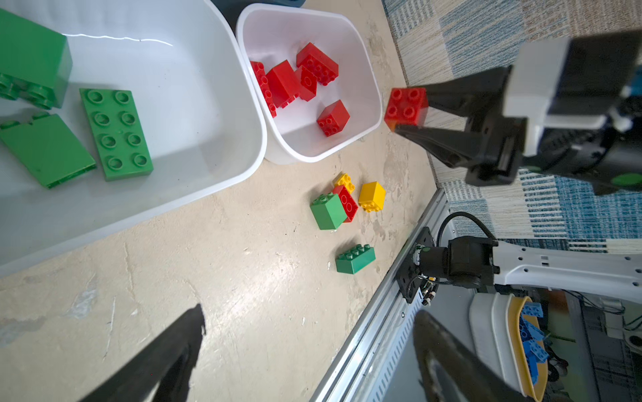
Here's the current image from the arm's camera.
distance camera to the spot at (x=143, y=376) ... 6.1 centimeters
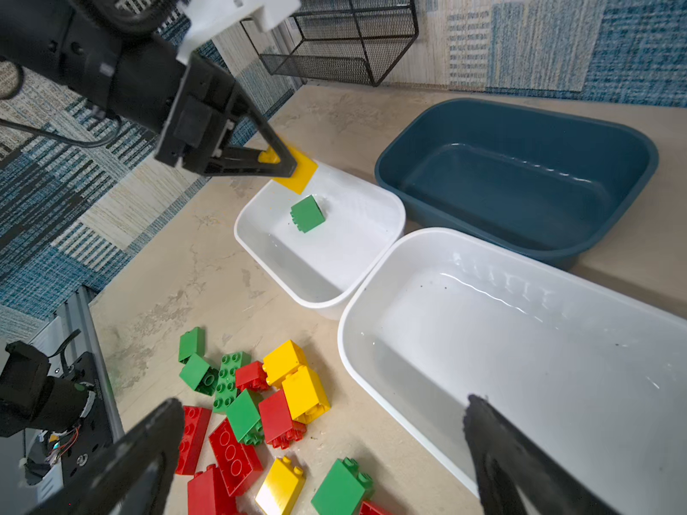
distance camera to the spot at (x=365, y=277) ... 30.2 centimeters
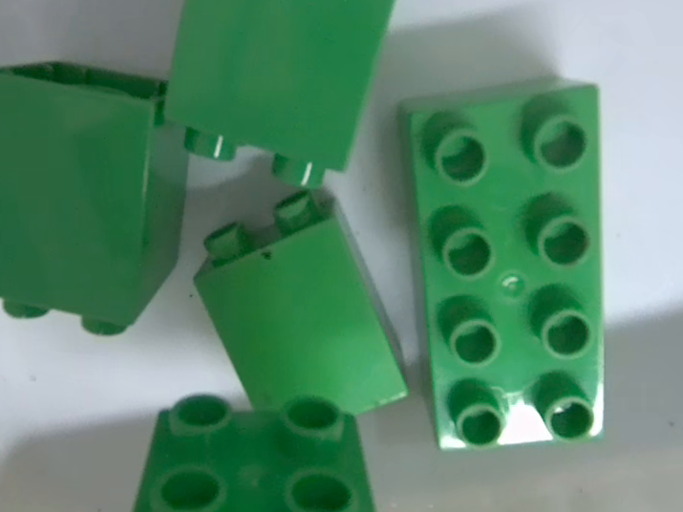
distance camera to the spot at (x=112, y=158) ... 10.6 centimeters
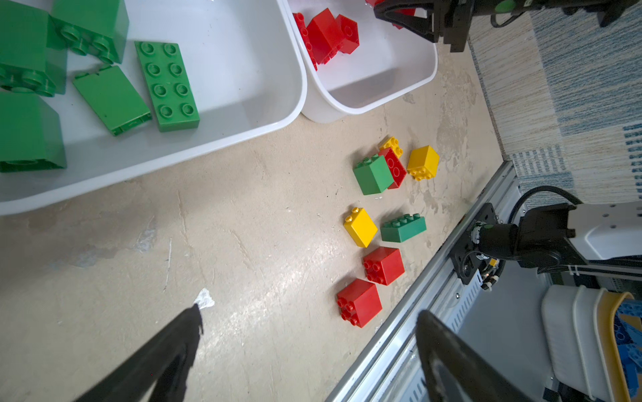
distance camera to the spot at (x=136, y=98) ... 17.8 centimeters
